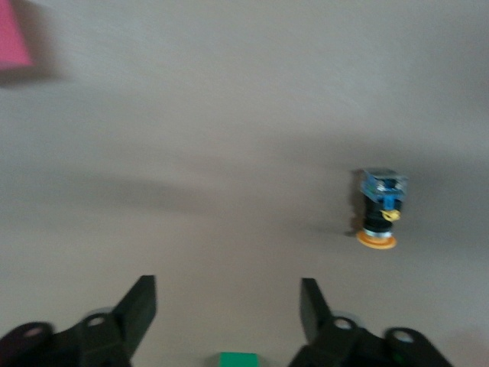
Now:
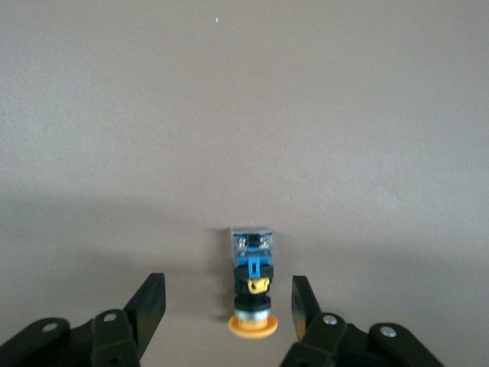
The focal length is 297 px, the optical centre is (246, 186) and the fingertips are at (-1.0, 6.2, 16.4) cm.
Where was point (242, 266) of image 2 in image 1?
[379, 201]
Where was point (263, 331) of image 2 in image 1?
[384, 245]
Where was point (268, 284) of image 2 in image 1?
[400, 214]
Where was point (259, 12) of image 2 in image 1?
out of view
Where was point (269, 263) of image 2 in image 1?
[401, 199]
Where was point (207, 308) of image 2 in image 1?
[343, 227]
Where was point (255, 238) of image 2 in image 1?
[392, 181]
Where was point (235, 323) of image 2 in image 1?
[363, 237]
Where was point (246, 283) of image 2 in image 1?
[380, 212]
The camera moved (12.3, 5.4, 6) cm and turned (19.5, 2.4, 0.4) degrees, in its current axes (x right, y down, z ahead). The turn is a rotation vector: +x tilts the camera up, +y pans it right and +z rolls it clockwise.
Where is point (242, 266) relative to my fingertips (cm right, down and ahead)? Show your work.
In image 1: (379, 201)
Lens distortion: small
With the camera's turn undone = (379, 201) rotated by (-19.5, -2.4, -0.4) degrees = (374, 306)
Shift in x = 374 − 242 = 132 px
Pixels from centre = 374 − 246 = 128 px
Depth = (focal length × move right − pixels from centre × move ahead) ÷ shift = (297 × 12.3 − 128 × 6) ÷ 132 = (3653.1 − 768) ÷ 132 = 2885.1 ÷ 132 = 21.9 cm
Right of the camera = (x − centre x) × depth ÷ focal length = (242 − 246) × 21.9 ÷ 297 = -0.3 cm
Down from the camera = (y − centre y) × depth ÷ focal length = (266 − 186) × 21.9 ÷ 297 = 5.9 cm
From the fingertips = (right, down, depth) − fingertips = (-0.3, 5.9, 21.9) − (-1.0, 6.2, 16.4) = (0.7, -0.3, 5.5) cm
Is that point where the fingertips would close? no
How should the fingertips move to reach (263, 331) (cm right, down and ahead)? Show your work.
In image 1: (384, 245)
Lens distortion: small
With the camera's turn undone = (384, 245) rotated by (-19.5, -2.4, -0.4) degrees = (388, 359)
Shift in x = 388 − 263 = 125 px
Pixels from centre = 388 − 246 = 142 px
Depth = (focal length × move right − pixels from centre × move ahead) ÷ shift = (297 × 12.3 − 142 × 6) ÷ 125 = (3653.1 − 852) ÷ 125 = 2801.1 ÷ 125 = 22.4 cm
Right of the camera = (x − centre x) × depth ÷ focal length = (263 − 246) × 22.4 ÷ 297 = 1.3 cm
Down from the camera = (y − centre y) × depth ÷ focal length = (331 − 186) × 22.4 ÷ 297 = 10.9 cm
From the fingertips = (right, down, depth) − fingertips = (1.3, 10.9, 22.4) − (-1.0, 6.2, 16.4) = (2.3, 4.7, 6.0) cm
Is that point where the fingertips would close? no
